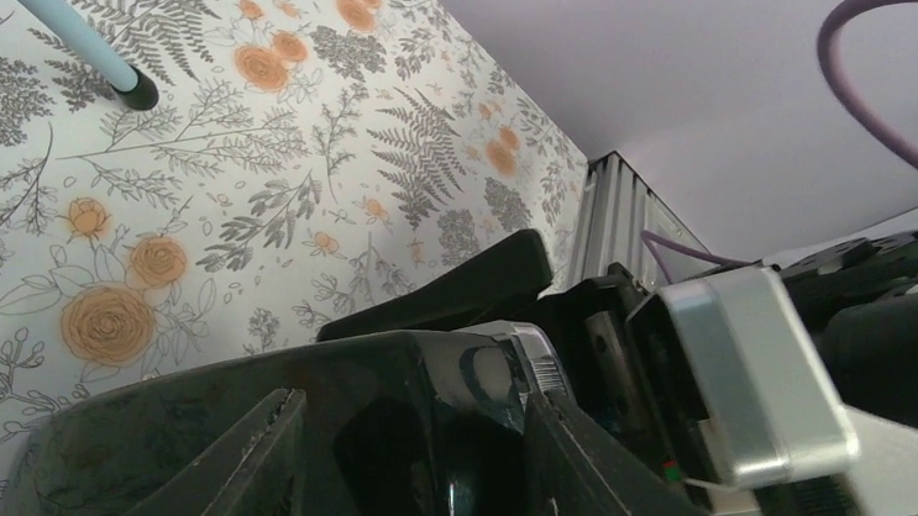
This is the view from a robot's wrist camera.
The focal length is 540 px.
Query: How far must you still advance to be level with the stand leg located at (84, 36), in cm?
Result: The stand leg located at (84, 36) is 17.6 cm ahead.
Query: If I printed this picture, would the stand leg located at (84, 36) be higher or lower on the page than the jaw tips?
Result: The stand leg located at (84, 36) is higher in the picture.
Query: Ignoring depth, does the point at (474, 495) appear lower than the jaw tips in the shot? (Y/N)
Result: Y.
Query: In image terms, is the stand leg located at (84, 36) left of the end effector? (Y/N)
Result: Y
